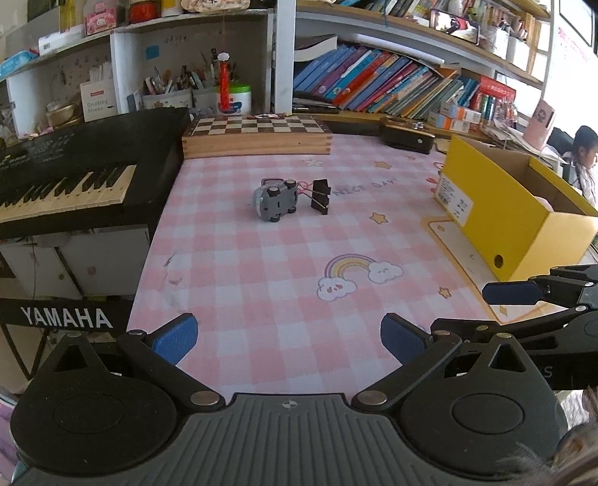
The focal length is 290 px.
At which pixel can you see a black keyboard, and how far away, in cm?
(70, 177), 40.3 cm

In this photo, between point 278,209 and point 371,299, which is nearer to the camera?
point 371,299

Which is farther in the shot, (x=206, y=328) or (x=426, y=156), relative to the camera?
(x=426, y=156)

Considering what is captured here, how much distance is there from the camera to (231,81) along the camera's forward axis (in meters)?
0.701

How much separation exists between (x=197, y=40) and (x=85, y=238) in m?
0.746

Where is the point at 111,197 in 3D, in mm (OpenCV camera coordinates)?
(-284, -71, 363)

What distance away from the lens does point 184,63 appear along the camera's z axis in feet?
2.293

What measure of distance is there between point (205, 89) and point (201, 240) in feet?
1.912

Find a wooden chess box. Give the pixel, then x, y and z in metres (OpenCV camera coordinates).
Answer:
(257, 137), at (-0.077, -0.196, 0.502)

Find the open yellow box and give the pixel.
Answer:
(512, 208)

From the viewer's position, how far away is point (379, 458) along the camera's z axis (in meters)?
0.041

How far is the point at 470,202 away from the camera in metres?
0.356

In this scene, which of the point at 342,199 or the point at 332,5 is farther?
the point at 332,5

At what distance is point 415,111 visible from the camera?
73.8 cm

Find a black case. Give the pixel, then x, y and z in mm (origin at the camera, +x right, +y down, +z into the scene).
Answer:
(407,137), at (256, -247, 605)

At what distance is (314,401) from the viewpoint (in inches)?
2.31

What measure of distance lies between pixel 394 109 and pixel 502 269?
0.606 meters

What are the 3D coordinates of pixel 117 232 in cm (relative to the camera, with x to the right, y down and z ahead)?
(-59.2, -3.6, 79.9)

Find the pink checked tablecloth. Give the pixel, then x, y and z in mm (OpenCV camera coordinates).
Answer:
(299, 261), at (0, 20, 306)

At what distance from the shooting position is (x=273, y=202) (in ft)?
1.126

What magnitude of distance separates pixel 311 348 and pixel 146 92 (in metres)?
0.793

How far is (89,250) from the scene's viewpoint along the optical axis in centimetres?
81.4

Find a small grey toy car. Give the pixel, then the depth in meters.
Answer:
[274,199], 0.343 meters
